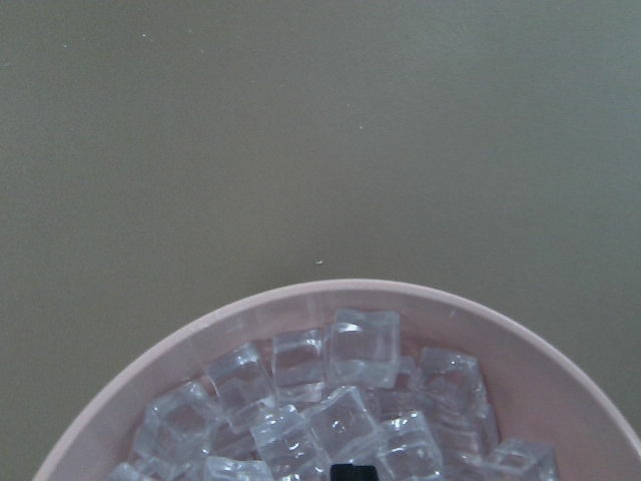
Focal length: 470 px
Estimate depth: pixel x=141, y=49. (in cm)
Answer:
25.8cm.
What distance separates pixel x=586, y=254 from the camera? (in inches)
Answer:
10.0in.
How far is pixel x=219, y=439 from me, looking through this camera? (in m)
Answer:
0.170m.
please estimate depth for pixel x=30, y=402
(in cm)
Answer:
21.6cm.
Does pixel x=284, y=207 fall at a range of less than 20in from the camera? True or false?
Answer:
True.
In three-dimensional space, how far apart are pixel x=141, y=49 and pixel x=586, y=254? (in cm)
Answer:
27.0cm.
